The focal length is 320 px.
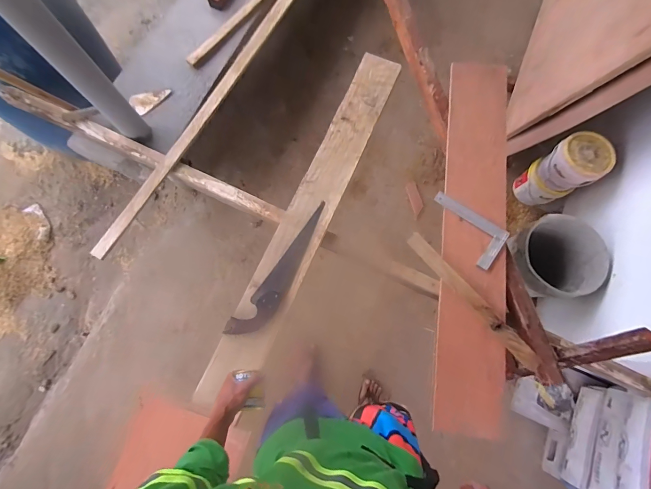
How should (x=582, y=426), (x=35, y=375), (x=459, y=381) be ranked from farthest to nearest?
1. (x=35, y=375)
2. (x=582, y=426)
3. (x=459, y=381)

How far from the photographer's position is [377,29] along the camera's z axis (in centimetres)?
187.0

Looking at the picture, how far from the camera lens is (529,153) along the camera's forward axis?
4.982 feet

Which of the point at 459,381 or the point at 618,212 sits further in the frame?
the point at 618,212

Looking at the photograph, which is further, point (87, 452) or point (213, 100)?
point (87, 452)

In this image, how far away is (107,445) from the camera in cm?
141.2

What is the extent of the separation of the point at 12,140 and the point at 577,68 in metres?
2.742

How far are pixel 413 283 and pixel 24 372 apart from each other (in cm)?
167.5

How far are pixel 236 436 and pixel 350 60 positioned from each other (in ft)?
6.052

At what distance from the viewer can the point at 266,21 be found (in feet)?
3.979

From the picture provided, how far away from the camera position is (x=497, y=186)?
109.4 cm

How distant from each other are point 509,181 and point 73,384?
7.400 feet

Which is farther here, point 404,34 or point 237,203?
point 404,34

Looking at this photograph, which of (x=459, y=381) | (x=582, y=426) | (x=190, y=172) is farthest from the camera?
(x=582, y=426)

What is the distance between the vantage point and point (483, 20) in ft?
6.058

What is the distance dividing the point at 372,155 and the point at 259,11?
2.649 ft

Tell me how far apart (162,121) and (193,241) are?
57.9 cm

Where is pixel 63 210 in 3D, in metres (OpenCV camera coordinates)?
(-1.331, -0.172, 1.598)

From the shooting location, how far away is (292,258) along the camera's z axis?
1.008m

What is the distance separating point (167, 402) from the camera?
4.802 feet

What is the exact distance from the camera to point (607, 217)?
4.540ft

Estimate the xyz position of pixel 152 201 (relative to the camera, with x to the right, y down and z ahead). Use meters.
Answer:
(-0.895, -0.224, 1.637)

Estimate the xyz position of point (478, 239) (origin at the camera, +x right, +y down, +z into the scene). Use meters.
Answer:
(0.487, -0.017, 1.043)
